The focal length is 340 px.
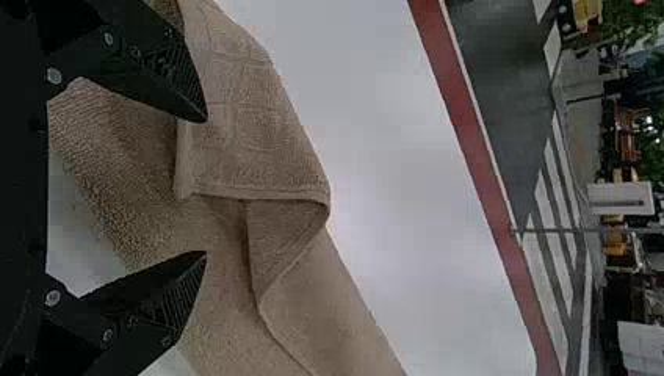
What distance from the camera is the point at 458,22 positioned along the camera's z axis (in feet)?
9.389

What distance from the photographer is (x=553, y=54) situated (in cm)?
624.1

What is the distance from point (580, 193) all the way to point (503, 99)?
4.071 metres

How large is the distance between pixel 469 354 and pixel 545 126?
5551 millimetres

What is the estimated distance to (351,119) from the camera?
36.7 centimetres

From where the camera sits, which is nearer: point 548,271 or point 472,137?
point 472,137

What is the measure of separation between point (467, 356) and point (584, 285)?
6988 millimetres

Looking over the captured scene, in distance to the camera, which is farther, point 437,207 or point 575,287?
point 575,287

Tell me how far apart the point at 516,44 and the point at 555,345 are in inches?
148.99

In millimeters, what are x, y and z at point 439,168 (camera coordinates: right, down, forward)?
(158, -27, 500)

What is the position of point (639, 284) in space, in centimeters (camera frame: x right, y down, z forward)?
(685.4, 218.1, 748.9)

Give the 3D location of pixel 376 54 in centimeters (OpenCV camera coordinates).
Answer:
(5.4, -16.1, 41.1)

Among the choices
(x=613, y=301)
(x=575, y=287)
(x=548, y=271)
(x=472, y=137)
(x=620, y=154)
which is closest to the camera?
(x=472, y=137)

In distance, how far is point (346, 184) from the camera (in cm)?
35.2

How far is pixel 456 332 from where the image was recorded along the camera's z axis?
19.41 inches

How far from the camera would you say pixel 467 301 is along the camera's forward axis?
52.8cm

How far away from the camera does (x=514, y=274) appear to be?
324.8 centimetres

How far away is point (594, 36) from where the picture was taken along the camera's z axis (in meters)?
6.798

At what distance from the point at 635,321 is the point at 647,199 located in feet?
9.453

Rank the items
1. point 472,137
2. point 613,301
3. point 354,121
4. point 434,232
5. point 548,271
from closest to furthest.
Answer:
point 354,121
point 434,232
point 472,137
point 548,271
point 613,301

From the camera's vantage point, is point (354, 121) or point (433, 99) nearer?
point (354, 121)

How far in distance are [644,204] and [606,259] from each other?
6.210 ft

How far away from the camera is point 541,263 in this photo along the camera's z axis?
4.027 meters
